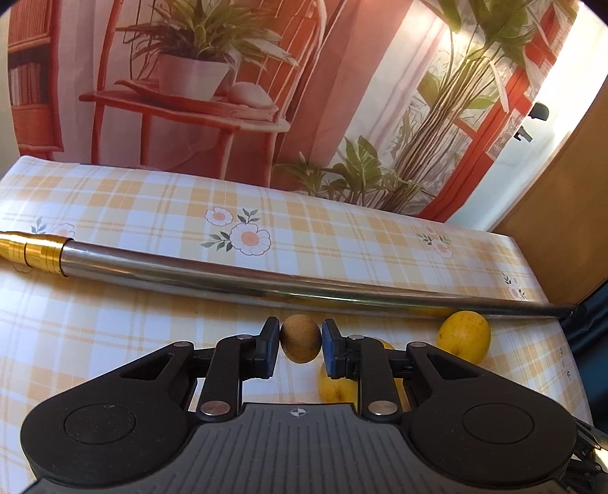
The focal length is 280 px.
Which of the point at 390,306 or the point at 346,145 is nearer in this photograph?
the point at 390,306

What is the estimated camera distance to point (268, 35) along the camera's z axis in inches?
14.96

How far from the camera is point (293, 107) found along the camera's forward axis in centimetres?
50.2

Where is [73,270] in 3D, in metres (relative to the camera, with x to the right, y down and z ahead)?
(-0.165, 0.009, 0.161)

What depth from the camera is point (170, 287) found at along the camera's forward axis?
18.7 cm

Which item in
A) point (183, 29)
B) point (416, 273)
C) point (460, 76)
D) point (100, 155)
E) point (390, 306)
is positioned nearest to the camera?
point (390, 306)

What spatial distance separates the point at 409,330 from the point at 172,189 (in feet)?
0.913

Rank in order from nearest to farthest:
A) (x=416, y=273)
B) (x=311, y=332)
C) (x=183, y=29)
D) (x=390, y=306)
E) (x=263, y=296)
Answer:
(x=311, y=332) → (x=263, y=296) → (x=390, y=306) → (x=416, y=273) → (x=183, y=29)

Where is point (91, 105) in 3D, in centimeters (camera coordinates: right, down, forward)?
(-44.2, -32.3, 42.1)

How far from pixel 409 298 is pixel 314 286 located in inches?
3.61

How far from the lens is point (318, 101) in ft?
1.621

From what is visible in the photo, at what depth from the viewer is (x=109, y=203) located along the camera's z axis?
231 mm

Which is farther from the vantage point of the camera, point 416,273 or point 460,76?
point 460,76

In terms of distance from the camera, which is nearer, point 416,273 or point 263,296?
point 263,296

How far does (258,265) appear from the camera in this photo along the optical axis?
0.808 ft

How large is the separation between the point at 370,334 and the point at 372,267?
81 mm

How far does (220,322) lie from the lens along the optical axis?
200mm

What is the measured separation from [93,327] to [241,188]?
0.216m

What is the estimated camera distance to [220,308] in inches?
8.16

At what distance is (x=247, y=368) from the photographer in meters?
0.098

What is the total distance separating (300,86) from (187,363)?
0.523 metres

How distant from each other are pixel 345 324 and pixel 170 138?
52.1cm

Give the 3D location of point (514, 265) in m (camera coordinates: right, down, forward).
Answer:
(0.414, 0.016, 0.433)
